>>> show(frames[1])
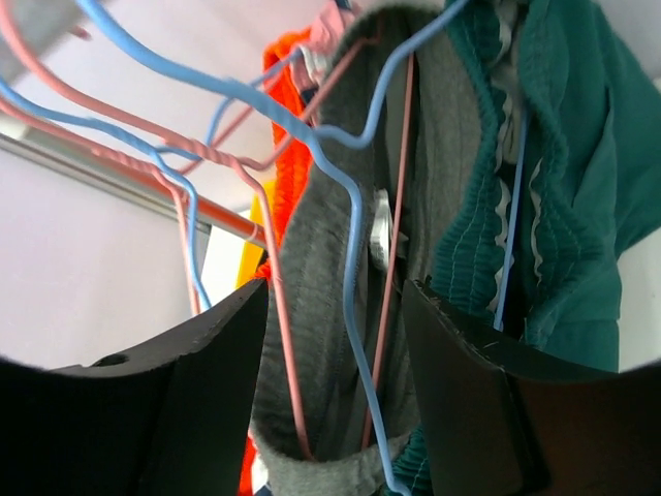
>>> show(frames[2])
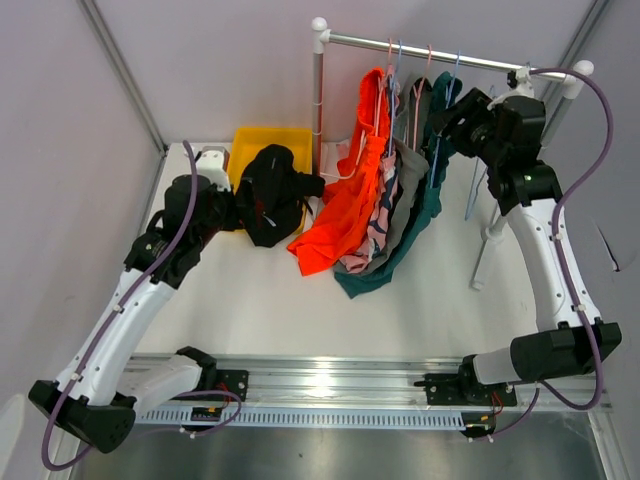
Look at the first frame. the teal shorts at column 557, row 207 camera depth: 21.6 centimetres
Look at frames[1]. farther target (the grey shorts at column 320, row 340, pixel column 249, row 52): pixel column 249, row 52
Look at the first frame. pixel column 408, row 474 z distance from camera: 17.3 centimetres
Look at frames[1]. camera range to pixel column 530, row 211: 22.1 centimetres
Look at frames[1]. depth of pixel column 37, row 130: 26.7 centimetres
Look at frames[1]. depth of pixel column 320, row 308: 22.6 centimetres
